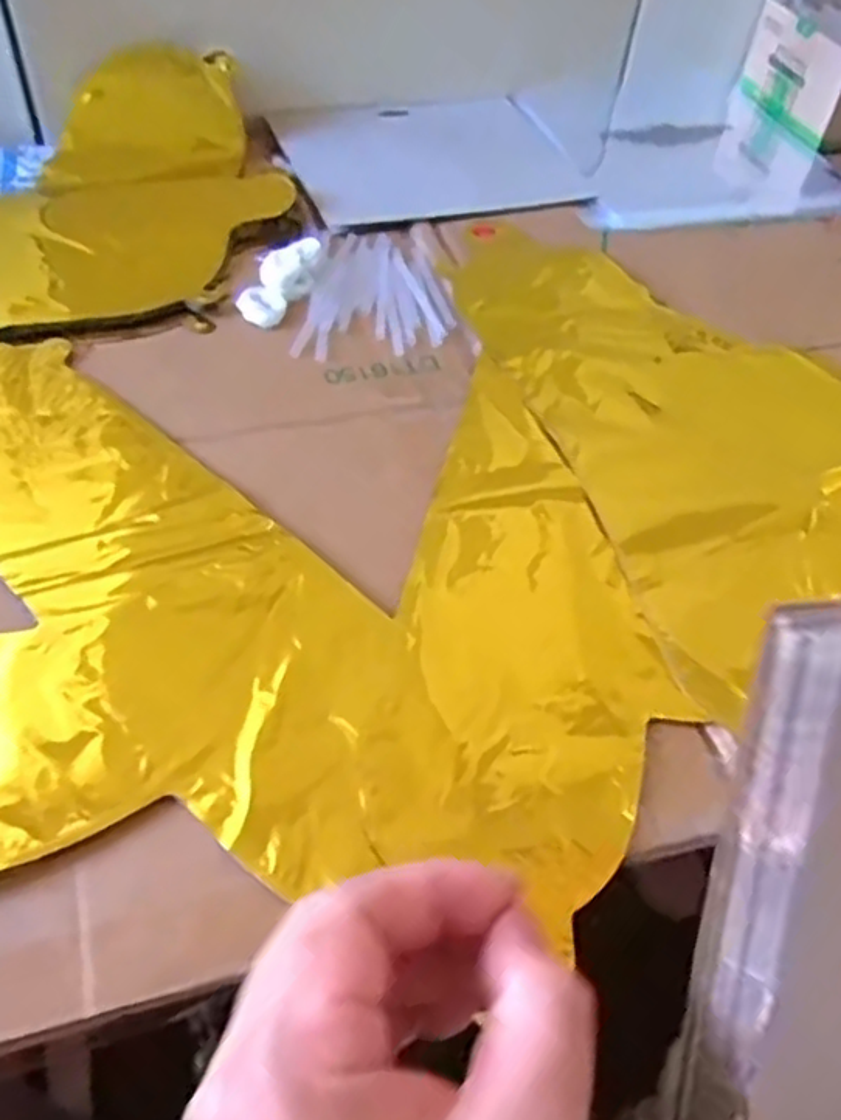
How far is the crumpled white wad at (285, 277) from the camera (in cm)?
51.5
